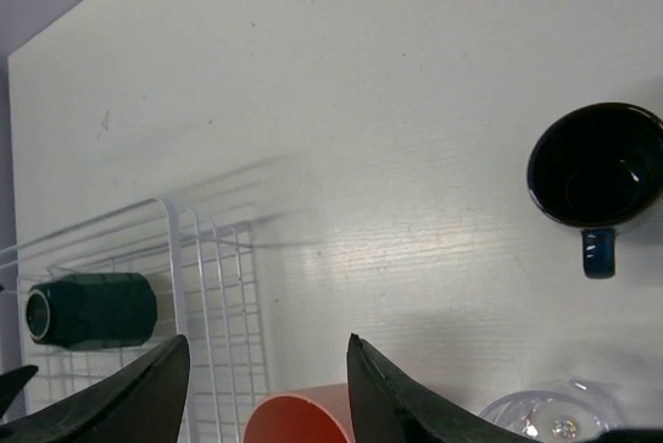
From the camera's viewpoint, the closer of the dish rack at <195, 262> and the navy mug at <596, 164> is the navy mug.
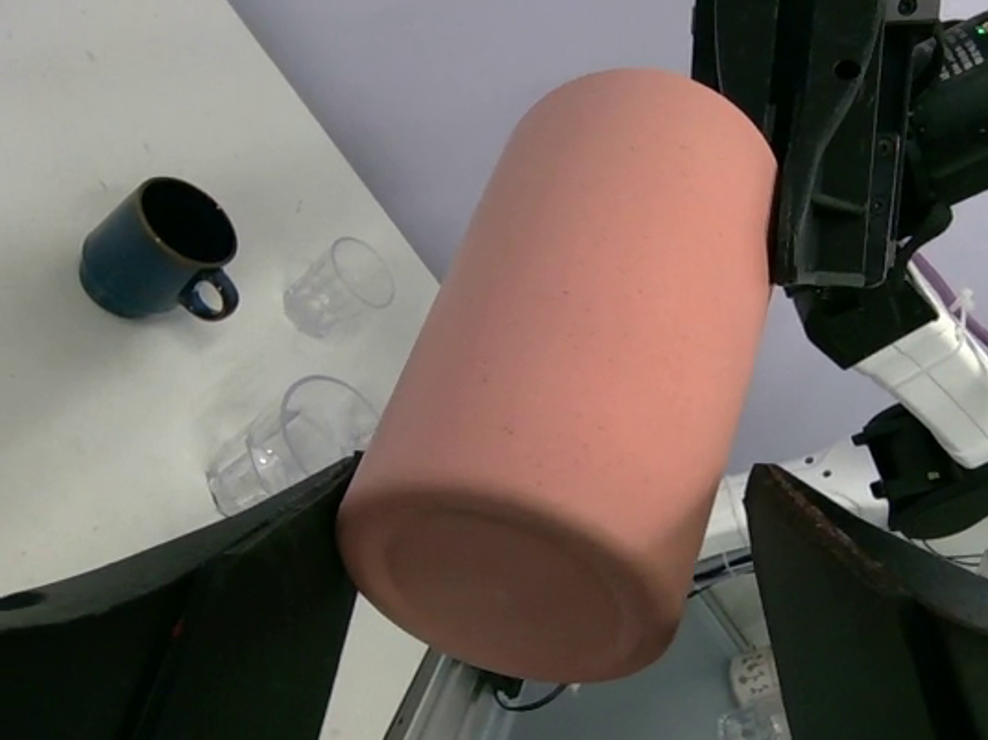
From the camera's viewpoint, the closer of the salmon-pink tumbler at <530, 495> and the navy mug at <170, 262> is the salmon-pink tumbler.
